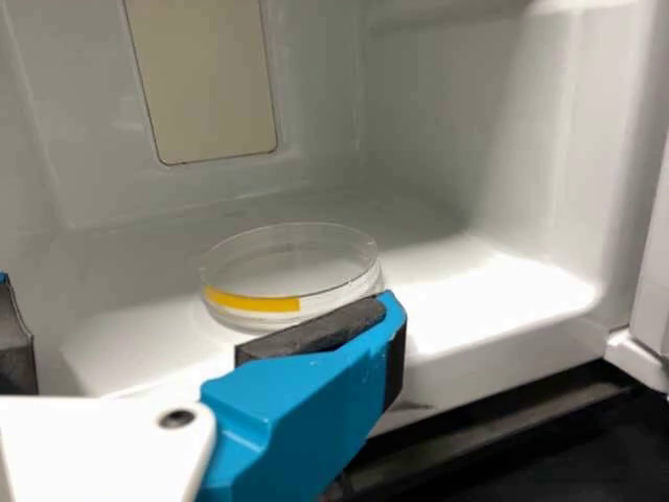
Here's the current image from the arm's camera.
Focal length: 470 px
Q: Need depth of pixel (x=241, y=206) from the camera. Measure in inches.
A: Roughly 15.6 inches.
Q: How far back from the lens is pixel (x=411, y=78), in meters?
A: Roughly 0.340 meters.
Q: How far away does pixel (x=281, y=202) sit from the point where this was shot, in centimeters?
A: Roughly 40.1 centimeters.
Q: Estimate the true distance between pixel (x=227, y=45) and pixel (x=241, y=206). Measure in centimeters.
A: Roughly 12.6 centimeters.
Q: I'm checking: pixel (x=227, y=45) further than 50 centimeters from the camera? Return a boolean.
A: False
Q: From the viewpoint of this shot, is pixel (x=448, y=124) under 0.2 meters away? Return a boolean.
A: False
